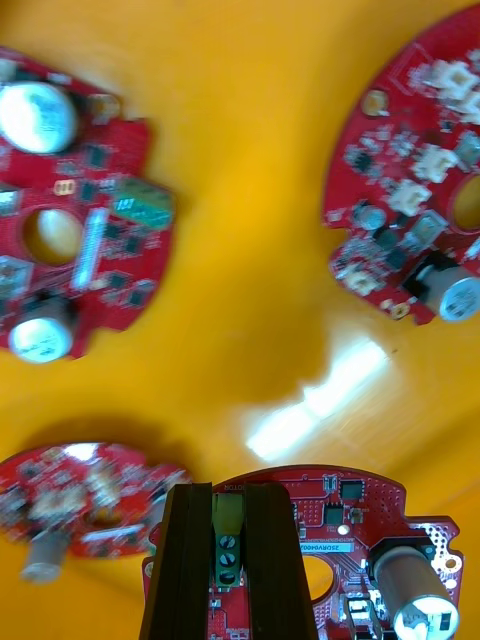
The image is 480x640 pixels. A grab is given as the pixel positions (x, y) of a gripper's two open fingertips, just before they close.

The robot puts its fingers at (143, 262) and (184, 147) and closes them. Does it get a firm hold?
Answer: Yes

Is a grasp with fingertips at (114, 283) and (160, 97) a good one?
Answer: Yes

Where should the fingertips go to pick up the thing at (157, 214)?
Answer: [[127, 249], [164, 149]]

